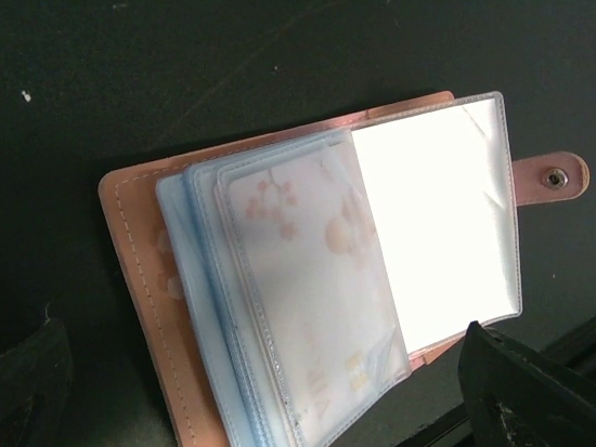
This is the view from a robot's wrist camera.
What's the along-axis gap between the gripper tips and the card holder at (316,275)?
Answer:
0.039 m.
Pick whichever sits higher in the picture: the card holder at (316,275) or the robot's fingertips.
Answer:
The card holder at (316,275).
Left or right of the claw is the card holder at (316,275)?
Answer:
Right.
